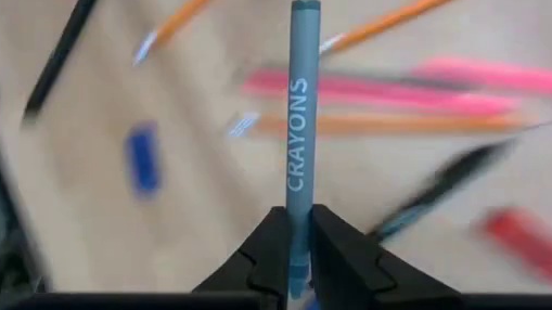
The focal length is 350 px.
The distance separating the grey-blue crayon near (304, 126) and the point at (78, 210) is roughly 25.6cm.
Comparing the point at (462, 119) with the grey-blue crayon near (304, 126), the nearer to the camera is the grey-blue crayon near (304, 126).
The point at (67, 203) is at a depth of 27.9cm.
